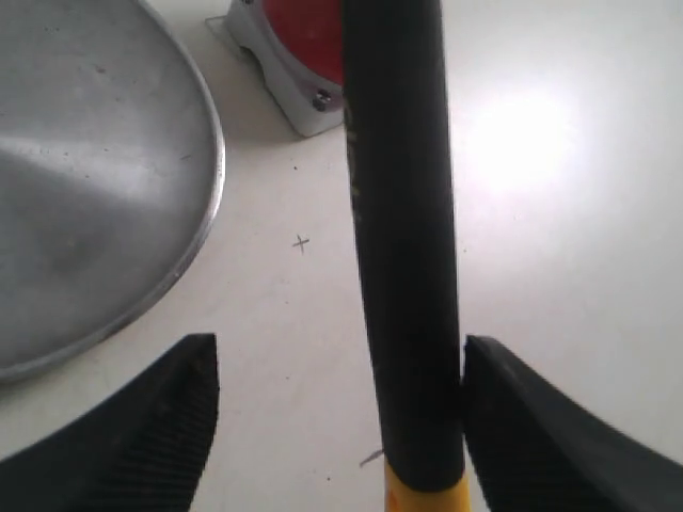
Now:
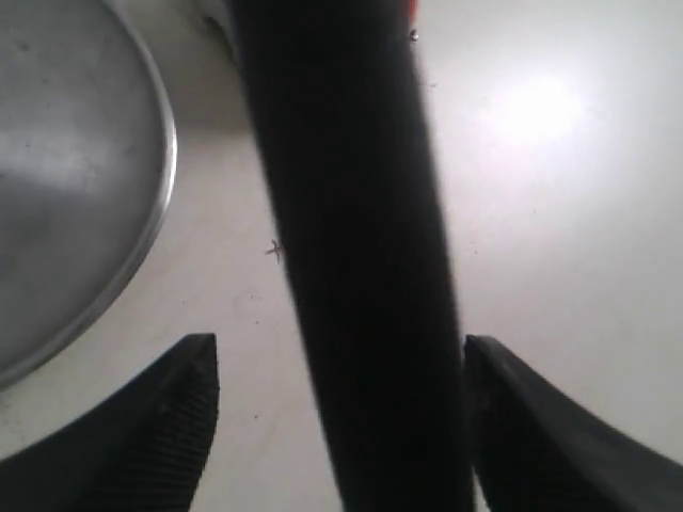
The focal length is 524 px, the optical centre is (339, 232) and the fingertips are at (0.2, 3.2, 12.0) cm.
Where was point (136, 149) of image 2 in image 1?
[193, 156]
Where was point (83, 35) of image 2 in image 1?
[148, 61]
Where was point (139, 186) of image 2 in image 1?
[196, 186]
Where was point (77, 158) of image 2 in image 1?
[146, 163]
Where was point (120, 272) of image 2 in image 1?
[181, 259]
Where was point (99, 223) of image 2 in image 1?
[165, 216]
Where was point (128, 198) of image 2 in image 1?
[188, 196]
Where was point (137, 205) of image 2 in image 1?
[195, 201]
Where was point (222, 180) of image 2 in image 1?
[259, 184]
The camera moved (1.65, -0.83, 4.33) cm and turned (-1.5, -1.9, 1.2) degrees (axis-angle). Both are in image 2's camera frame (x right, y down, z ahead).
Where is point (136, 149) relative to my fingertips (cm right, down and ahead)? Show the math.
Match in image 1: (193, 156)
Lens distortion: small
Corrected for the turn = (193, 156) rotated by (1.5, 1.9, -1.2) degrees = (209, 146)
Shift in x = 209 - 136 = 73 px
Pixels from centre = 209 - 339 = -130 px
Depth = (focal length * move right - pixels from centre * move ahead) / shift = (524 * 1.65 - (-130) * 4.33) / 73 = (864.6 - (-562.9)) / 73 = 1427.5 / 73 = 19.6 cm
Right of the camera = (x - centre x) * depth / focal length = (136 - 339) * 19.6 / 524 = -7.6 cm
Down from the camera = (y - centre y) * depth / focal length = (149 - 232) * 19.6 / 524 = -3.1 cm
From the fingertips = (right, down, depth) - fingertips = (-7.6, -3.1, 19.6) - (0.2, 3.2, 12.0) = (-7.8, -6.3, 7.6) cm
Between the fingers? no
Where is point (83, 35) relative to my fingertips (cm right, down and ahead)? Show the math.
Match in image 1: (148, 61)
Lens distortion: small
Corrected for the turn = (148, 61) rotated by (1.5, 1.9, -1.2) degrees = (162, 52)
Shift in x = 162 - 83 = 79 px
Pixels from centre = 162 - 339 = -177 px
Depth = (focal length * move right - pixels from centre * move ahead) / shift = (524 * 1.65 - (-177) * 4.33) / 79 = (864.6 - (-766.41)) / 79 = 1631.01 / 79 = 20.6 cm
Right of the camera ≈ -9.9 cm
Down from the camera ≈ -7.6 cm
From the fingertips = (right, down, depth) - fingertips = (-9.9, -7.6, 20.6) - (0.2, 3.2, 12.0) = (-10.1, -10.8, 8.6) cm
Between the fingers? no
